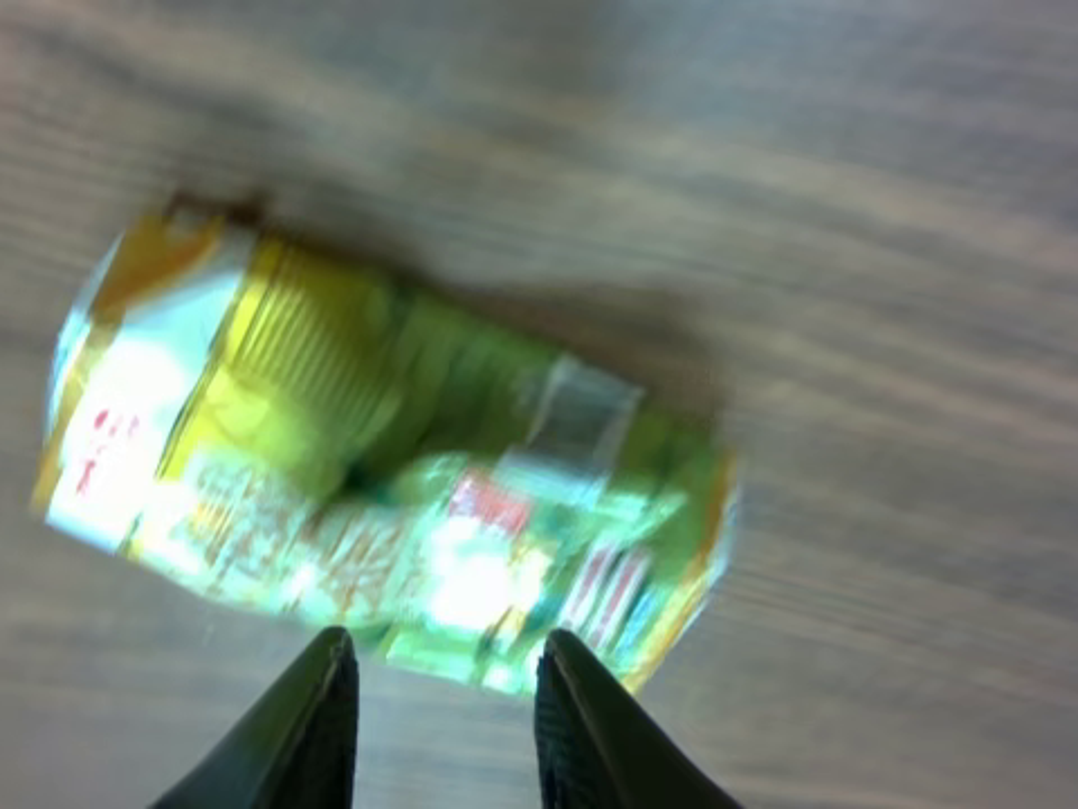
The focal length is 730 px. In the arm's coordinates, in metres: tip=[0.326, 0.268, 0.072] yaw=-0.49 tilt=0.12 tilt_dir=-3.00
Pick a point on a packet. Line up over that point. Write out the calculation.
Packet: at (331, 448)
Spot straight below the gripper: (467, 466)
Gap right in the image ≈ -0.026 m
Gap up in the image ≈ 0.003 m
Image right, in the arm's axes = (cos(yaw), sin(yaw)) = (cos(-0.49), sin(-0.49)) = (0.882, -0.471)
Image up, in the arm's axes = (-sin(yaw), cos(yaw)) = (0.471, 0.882)
Move = gap right × image right + gap up × image up = -0.026 × (0.882, -0.471) + 0.003 × (0.471, 0.882) = (-0.022, 0.015) m
Target = tip + move = (0.326, 0.268) + (-0.022, 0.015) = (0.304, 0.283) m
Length of the move = √((-0.022)² + 0.015²) = 0.027 m
Lined up before the move (within 0.02 m)? 0.027 ≥ 0.02, so no
